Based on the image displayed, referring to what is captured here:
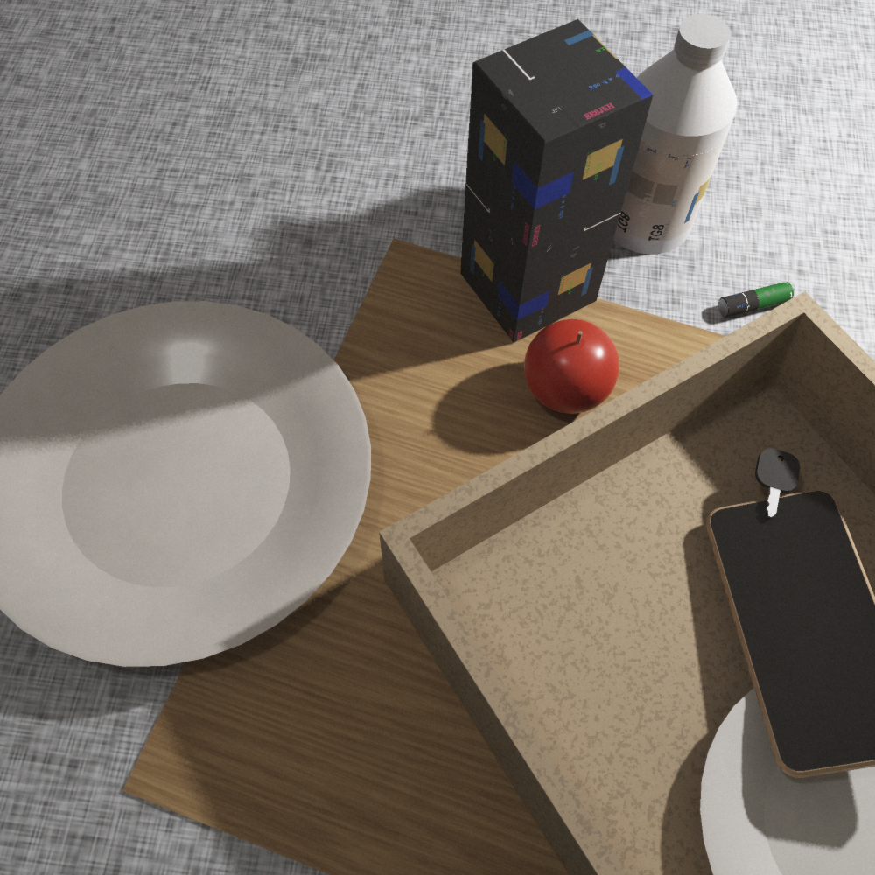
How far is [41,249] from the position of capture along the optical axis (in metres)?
0.672

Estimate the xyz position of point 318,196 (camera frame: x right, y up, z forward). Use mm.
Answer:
(-89, 180, 699)

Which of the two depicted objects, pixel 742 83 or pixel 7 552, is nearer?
pixel 7 552

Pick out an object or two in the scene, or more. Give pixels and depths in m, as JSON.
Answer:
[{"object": "box", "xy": [547, 174], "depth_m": 0.500}, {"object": "bottle", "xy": [678, 137], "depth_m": 0.580}]

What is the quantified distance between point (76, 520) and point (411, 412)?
21.7 centimetres

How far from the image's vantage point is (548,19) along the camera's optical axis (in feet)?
2.610

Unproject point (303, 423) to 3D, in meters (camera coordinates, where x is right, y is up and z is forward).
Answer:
(-0.086, 0.009, 0.597)

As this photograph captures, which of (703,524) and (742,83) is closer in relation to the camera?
(703,524)

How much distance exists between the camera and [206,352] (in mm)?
619

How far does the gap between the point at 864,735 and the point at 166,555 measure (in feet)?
1.305

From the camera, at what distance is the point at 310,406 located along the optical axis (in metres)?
0.598

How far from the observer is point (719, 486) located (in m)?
0.587

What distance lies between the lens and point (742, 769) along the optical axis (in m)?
0.497

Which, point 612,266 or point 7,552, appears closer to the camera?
point 7,552

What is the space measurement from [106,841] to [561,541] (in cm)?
30.0

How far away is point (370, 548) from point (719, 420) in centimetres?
24.1

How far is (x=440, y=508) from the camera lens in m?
0.499

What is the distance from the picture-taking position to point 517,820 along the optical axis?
49.7 centimetres
